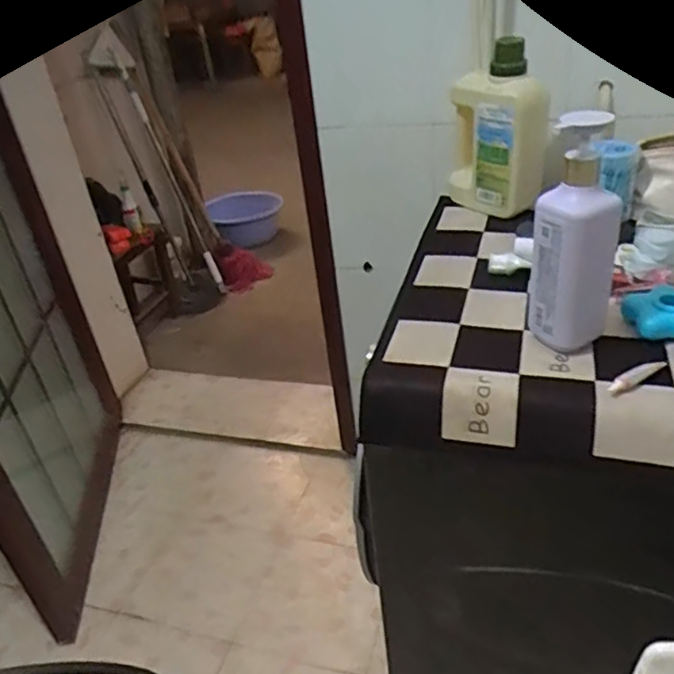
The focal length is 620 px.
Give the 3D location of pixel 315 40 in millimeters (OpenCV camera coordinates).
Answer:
(-40, -542, 1141)

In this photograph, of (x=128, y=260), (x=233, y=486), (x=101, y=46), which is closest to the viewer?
(x=233, y=486)

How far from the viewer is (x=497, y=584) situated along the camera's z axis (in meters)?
0.856

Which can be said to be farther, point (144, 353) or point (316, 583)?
point (144, 353)

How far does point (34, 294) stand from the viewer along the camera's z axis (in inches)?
58.44

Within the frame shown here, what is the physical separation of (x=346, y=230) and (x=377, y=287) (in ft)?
0.560

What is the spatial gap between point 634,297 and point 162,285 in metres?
2.009

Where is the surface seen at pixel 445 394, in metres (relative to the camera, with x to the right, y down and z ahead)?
(0.121, 0.064, 0.700)

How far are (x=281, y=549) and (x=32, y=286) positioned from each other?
862 mm

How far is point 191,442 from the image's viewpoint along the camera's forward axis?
1.853 meters

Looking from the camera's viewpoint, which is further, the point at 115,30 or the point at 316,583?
the point at 115,30

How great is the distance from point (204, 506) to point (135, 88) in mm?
1469

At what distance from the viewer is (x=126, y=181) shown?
211.9cm

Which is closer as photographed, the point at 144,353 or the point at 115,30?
the point at 115,30

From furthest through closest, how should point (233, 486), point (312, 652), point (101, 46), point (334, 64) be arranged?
1. point (101, 46)
2. point (233, 486)
3. point (312, 652)
4. point (334, 64)

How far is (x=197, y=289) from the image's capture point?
257.8cm

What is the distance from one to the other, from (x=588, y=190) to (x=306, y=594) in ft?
3.528

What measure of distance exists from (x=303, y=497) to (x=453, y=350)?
1.034 metres

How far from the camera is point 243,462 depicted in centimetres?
177.1

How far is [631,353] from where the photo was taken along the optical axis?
0.721 meters

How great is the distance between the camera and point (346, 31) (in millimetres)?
1127

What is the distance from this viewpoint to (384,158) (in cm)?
126.5

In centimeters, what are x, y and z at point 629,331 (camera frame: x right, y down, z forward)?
(34.3, -0.6, 73.2)
